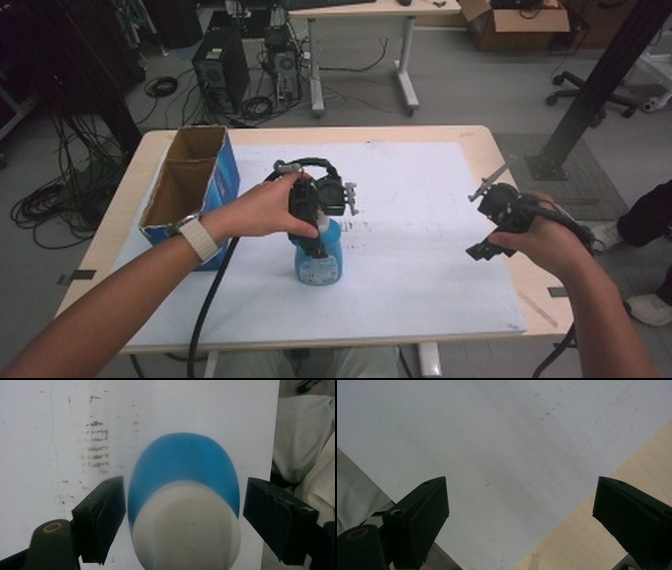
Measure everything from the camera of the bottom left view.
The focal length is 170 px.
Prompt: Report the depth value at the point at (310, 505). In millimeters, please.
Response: Around 339 millimeters.

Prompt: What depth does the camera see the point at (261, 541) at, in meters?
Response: Around 0.245 meters.

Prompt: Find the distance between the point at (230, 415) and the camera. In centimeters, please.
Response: Around 22.3 centimeters.

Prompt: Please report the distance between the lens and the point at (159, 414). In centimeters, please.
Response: Around 22.8 centimeters.

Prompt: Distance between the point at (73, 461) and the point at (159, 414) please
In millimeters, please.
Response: Around 138 millimeters.

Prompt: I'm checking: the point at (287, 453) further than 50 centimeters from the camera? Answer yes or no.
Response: No.

